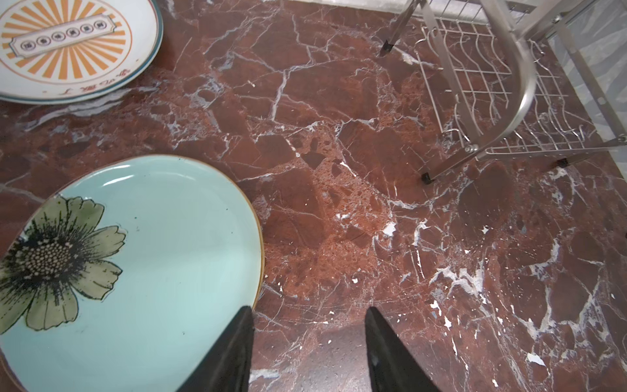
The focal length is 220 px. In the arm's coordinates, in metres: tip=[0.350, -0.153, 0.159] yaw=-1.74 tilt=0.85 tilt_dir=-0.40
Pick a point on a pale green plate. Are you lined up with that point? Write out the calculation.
Pale green plate: pixel (152, 237)
Spot straight below the gripper: (276, 297)
Error right in the image ≈ -0.123 m
Error up in the image ≈ 0.051 m
Image right, in the arm's axes = (cos(yaw), sin(yaw)) = (cos(-1.74), sin(-1.74)) = (-0.168, -0.986)
Image up, in the arm's axes = (-sin(yaw), cos(yaw)) = (0.986, -0.168)
Move = error right × image right + error up × image up = -0.123 × (-0.168, -0.986) + 0.051 × (0.986, -0.168) = (0.071, 0.113) m
New position = tip + move = (0.350, -0.153) + (0.071, 0.113) = (0.421, -0.040) m
Distance to move = √(0.071² + 0.113²) = 0.133 m
Lined up (within 0.02 m)? 0.133 ≥ 0.02, so no
